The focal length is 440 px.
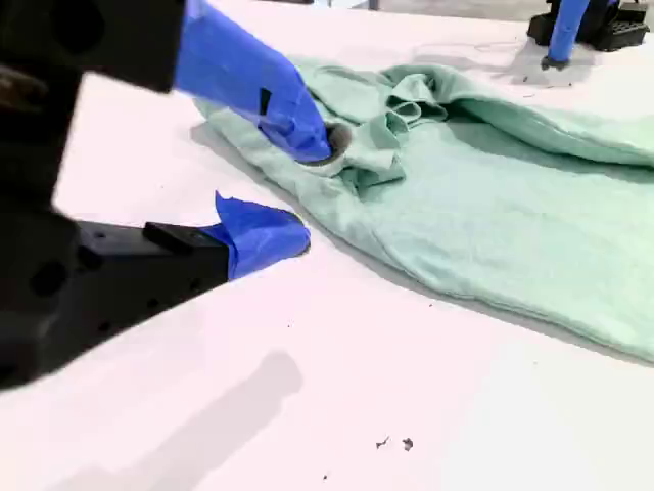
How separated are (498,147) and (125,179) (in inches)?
8.56

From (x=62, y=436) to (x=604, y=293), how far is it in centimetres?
18.7

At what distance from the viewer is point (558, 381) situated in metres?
0.142

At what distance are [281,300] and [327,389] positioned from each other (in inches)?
1.81

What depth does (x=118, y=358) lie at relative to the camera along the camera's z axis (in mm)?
151

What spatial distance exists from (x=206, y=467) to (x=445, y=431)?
0.067 metres

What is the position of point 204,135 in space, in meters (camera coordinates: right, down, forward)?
(-0.101, -0.077, 0.308)

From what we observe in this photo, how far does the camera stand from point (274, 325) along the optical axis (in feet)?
0.531

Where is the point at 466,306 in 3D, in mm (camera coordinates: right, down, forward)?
(45, 29, 169)

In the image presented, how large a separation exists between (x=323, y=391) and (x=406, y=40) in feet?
1.304

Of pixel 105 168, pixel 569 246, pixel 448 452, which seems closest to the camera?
pixel 448 452

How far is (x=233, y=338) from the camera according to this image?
0.516 feet

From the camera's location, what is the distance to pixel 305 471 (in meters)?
0.120

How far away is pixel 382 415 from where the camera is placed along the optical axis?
0.132 m

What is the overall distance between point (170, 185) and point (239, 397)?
157 mm

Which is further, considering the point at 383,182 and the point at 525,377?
the point at 383,182

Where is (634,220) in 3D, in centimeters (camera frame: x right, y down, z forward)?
(13.2, -0.8, 20.9)

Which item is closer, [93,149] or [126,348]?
[126,348]

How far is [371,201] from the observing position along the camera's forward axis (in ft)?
0.722

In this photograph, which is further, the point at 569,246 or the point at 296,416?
the point at 569,246

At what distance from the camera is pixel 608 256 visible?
7.38 inches

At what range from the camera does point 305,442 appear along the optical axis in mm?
126

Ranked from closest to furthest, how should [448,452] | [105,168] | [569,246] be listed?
[448,452], [569,246], [105,168]
